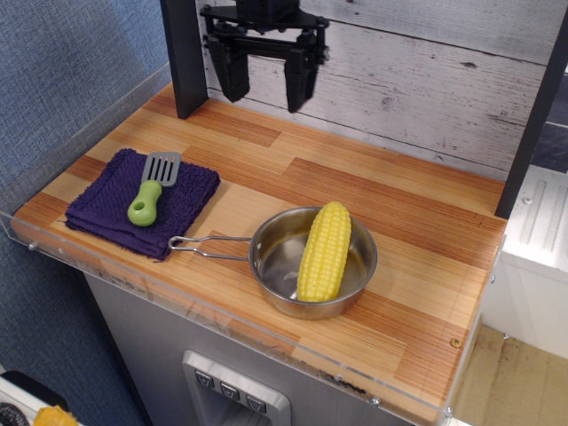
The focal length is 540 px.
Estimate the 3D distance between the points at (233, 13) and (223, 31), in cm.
1.6
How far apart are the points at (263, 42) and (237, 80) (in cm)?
4.5
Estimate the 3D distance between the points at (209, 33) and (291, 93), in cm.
8.0
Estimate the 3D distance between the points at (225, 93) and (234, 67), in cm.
2.1
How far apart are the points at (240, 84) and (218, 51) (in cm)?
3.8
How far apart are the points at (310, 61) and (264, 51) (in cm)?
3.7
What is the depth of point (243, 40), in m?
0.398
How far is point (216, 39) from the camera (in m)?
0.397
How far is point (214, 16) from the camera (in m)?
0.392
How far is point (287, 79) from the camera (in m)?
0.388
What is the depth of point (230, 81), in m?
0.418
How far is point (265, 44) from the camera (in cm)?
39.0
